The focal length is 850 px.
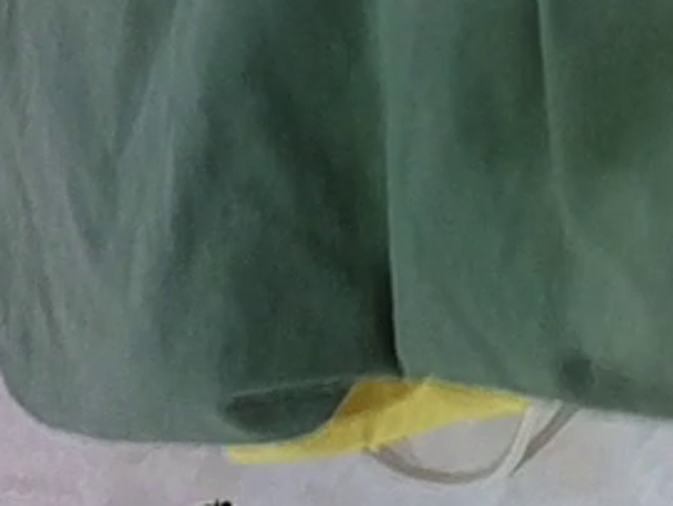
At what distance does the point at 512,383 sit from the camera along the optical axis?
17.2cm

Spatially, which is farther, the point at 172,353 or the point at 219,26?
the point at 172,353

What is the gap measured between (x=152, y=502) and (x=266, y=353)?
0.216m

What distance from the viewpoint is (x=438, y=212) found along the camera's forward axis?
0.171 meters

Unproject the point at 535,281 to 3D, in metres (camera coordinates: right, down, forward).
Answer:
(0.038, 0.006, 0.162)

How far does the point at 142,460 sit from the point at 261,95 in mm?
242

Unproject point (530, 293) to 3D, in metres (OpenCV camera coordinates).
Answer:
(0.038, 0.008, 0.164)

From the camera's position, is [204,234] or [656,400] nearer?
[656,400]

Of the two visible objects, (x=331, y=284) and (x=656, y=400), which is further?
(x=331, y=284)

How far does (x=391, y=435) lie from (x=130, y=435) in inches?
3.04

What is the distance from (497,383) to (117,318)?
10.5 centimetres

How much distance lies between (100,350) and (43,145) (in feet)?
0.195

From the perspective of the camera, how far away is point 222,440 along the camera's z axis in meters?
0.218

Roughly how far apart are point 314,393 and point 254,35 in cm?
8.5

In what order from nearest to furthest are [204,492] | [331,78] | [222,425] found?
[331,78] < [222,425] < [204,492]

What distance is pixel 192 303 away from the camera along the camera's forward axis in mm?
205

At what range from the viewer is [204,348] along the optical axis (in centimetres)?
20.5

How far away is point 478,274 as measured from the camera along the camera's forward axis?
0.169 metres

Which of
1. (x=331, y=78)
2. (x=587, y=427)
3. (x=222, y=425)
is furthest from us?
(x=587, y=427)

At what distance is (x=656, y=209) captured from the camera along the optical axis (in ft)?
0.462

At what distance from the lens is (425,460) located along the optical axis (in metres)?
0.304

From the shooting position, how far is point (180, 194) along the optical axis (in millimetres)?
198

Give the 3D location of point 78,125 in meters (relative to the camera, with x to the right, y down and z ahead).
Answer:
(-0.071, -0.032, 0.222)
